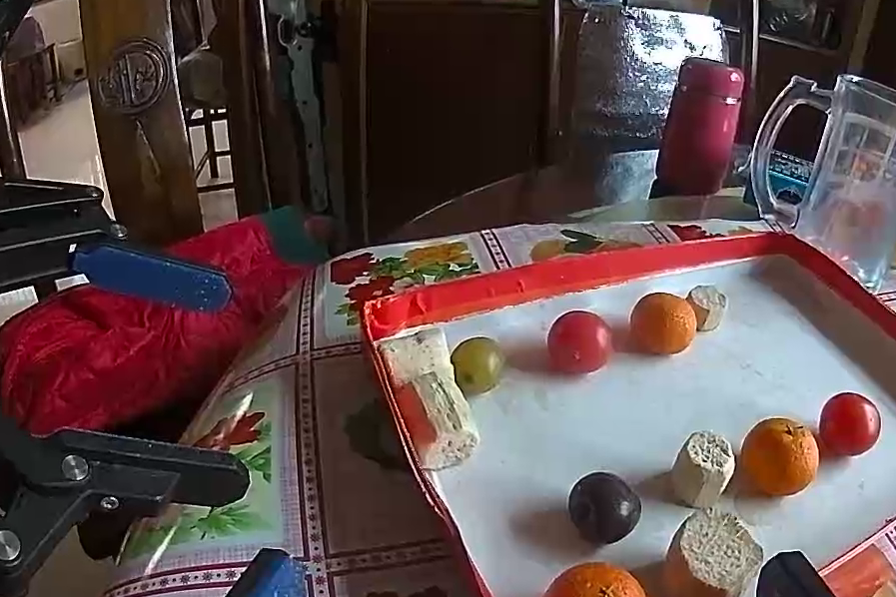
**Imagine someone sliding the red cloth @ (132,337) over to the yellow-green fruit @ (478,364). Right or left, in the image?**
right

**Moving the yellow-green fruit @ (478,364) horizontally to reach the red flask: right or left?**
right

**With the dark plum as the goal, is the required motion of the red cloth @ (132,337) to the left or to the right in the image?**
right

